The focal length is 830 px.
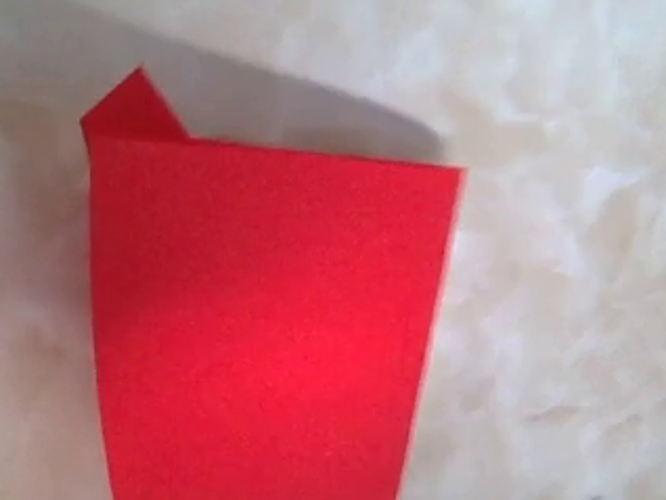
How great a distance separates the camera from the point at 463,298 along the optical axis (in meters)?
0.196

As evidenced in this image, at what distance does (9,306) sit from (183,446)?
42 millimetres

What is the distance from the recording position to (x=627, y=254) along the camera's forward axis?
23.4cm

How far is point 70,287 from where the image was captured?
134 mm

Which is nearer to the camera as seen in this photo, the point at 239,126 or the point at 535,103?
the point at 239,126

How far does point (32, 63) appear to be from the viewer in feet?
0.404

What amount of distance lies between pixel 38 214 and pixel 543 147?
0.400 feet

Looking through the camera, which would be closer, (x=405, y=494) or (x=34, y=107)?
(x=34, y=107)

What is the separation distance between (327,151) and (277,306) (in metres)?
0.033

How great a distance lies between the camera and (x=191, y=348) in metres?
0.143

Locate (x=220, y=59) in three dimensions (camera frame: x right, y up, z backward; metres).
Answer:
(-0.019, 0.032, -0.143)

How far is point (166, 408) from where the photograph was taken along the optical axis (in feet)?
0.474

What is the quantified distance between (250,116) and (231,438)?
60 mm

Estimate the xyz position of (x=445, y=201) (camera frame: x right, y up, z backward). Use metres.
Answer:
(0.023, 0.010, -0.175)

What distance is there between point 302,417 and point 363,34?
75 millimetres

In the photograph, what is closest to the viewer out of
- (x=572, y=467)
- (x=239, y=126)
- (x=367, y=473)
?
(x=239, y=126)

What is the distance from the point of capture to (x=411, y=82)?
17.1 cm

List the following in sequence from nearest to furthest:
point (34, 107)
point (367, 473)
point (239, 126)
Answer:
point (34, 107)
point (239, 126)
point (367, 473)

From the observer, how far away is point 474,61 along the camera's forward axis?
0.181 m

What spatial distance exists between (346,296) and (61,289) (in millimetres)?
54

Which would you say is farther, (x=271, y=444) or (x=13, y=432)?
(x=271, y=444)

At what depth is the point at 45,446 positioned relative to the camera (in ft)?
0.448

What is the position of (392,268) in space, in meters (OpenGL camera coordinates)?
(0.012, -0.004, -0.166)
